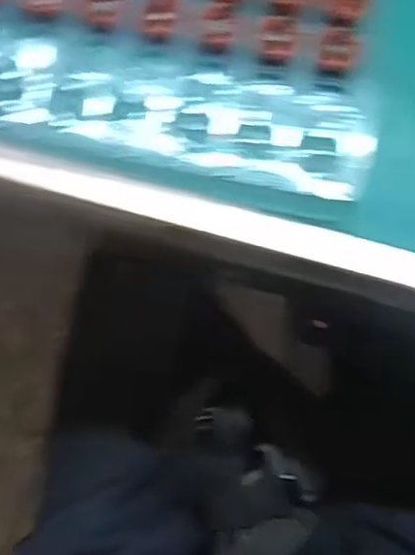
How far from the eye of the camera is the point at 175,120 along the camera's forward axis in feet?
1.118

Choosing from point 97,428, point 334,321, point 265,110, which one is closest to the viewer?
point 265,110

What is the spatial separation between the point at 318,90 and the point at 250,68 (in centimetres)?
4.0

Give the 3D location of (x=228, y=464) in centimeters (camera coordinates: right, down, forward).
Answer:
(1.4, 11.6, 41.5)

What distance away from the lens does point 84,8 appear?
0.362 meters

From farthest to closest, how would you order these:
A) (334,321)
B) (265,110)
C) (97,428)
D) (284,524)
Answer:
(334,321) > (97,428) > (284,524) > (265,110)

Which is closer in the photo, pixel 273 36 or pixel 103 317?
pixel 273 36

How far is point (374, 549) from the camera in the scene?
43.3cm

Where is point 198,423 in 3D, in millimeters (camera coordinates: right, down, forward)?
(-5, 96, 438)

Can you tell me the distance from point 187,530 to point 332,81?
1.008 feet

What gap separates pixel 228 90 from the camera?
345 mm

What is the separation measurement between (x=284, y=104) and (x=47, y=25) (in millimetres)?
143

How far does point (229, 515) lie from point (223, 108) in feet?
0.792

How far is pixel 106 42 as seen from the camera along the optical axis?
358 millimetres

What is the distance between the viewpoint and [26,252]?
1164mm

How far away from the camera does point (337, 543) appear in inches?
17.14

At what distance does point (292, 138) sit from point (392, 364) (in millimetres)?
310

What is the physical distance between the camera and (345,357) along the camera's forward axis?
59.6 centimetres

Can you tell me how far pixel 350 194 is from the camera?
1.047 ft

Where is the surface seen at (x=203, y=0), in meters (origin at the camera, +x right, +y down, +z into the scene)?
(-0.002, -0.159, 0.359)

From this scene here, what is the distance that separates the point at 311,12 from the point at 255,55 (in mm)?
41

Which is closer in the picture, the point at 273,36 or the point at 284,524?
the point at 273,36
